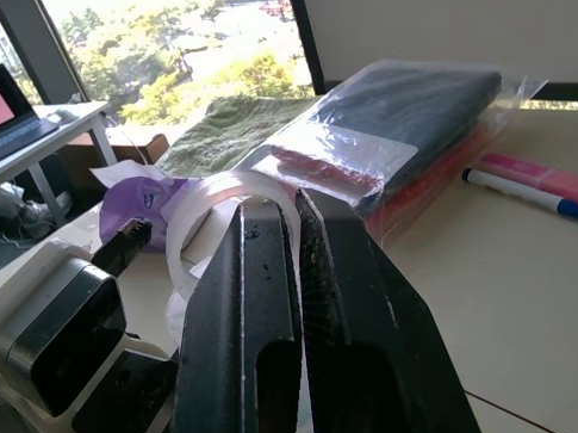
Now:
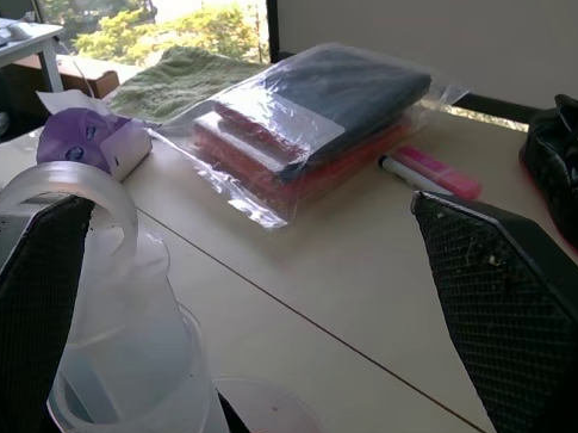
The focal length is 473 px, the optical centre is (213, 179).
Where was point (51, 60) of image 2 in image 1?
[101, 134]
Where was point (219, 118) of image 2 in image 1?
[278, 162]
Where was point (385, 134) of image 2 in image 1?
[463, 144]
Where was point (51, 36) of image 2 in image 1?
[98, 112]
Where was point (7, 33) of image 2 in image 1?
[58, 118]
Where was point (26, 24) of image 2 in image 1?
[74, 106]
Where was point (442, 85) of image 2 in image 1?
[515, 80]
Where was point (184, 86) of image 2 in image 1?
[234, 135]
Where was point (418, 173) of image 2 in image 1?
[514, 181]
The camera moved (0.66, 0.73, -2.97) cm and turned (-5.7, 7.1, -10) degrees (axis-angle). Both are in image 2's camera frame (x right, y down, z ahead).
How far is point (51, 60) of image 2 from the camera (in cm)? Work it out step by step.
In image 1: (101, 134)
Lens distortion: small
With the camera's turn undone = (101, 134) rotated by (5.7, -7.1, 10) degrees = (49, 58)
Shift in x = 49 − 51 = -2 px, too small to triangulate
Estimated depth ≈ 150.9 cm
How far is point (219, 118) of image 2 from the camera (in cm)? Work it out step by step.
In image 1: (278, 162)
Lens distortion: small
With the camera's turn undone = (278, 162) rotated by (5.7, -7.1, 10) degrees = (226, 122)
Shift in x = 226 − 219 = 7 px, too small to triangulate
Estimated depth ≈ 57.2 cm
